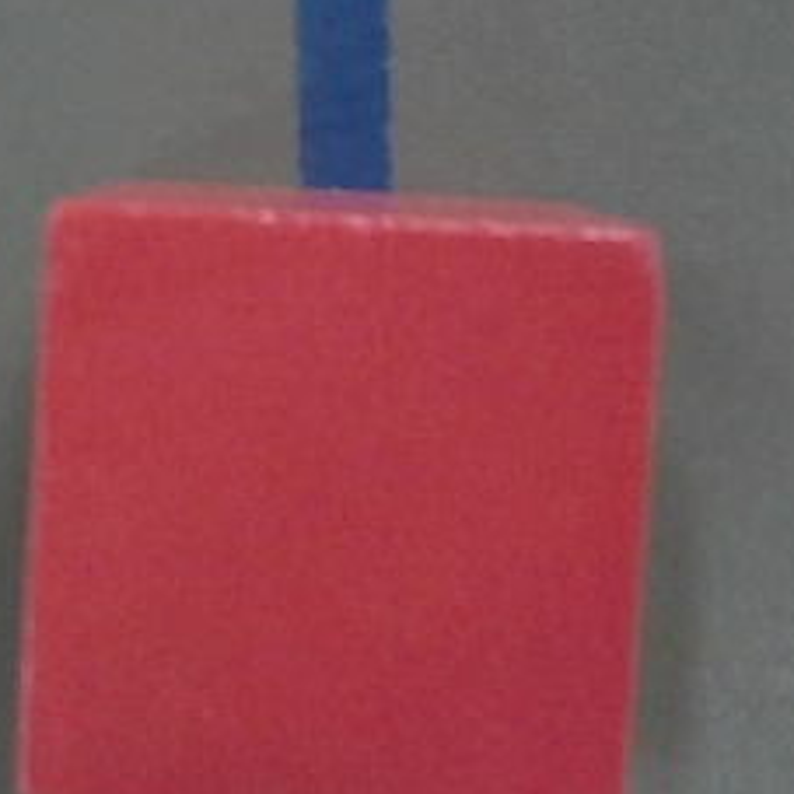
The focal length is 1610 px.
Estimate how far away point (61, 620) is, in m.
0.130
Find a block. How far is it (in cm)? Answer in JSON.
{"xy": [344, 487], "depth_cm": 12.8}
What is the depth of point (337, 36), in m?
0.174
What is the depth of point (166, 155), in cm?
17.6
